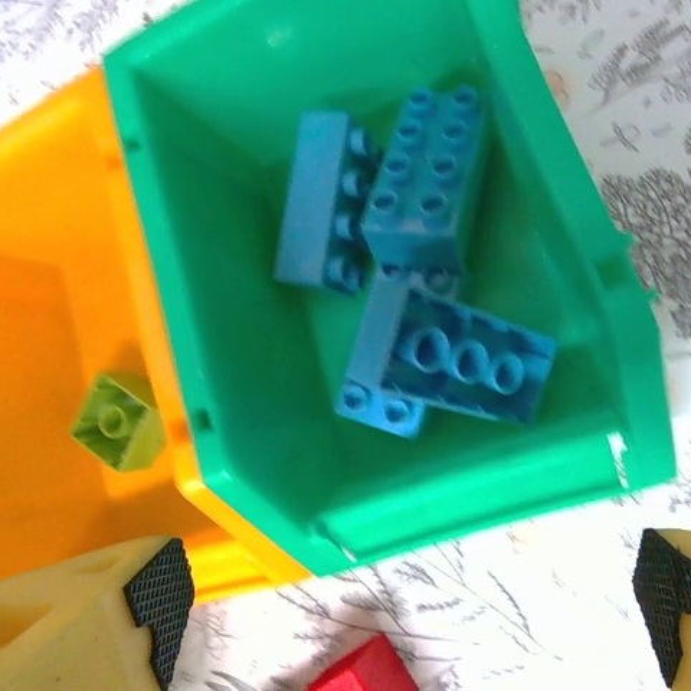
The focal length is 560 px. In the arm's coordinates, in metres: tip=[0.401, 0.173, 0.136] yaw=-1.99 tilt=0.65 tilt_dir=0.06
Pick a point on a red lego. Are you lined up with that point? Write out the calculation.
Red lego: at (375, 668)
Spot straight below the gripper: (496, 496)
Gap right in the picture ≈ -0.048 m
Gap up in the picture ≈ -0.064 m
Picture right, in the arm's axes = (cos(yaw), sin(yaw)) = (cos(-1.99), sin(-1.99)) = (-0.407, -0.913)
Picture up, in the arm's axes = (-sin(yaw), cos(yaw)) = (0.913, -0.407)
Move = gap right * picture right + gap up * picture up = -0.048 * (-0.407, -0.913) + (-0.064) * (0.913, -0.407) = (-0.039, 0.070) m
Target = tip + move = (0.401, 0.173) + (-0.039, 0.070) = (0.362, 0.243) m
Distance to move = sqrt((-0.039)^2 + 0.070^2) = 0.080 m
Lined up (within 0.02 m)? 0.080 >= 0.02, so no
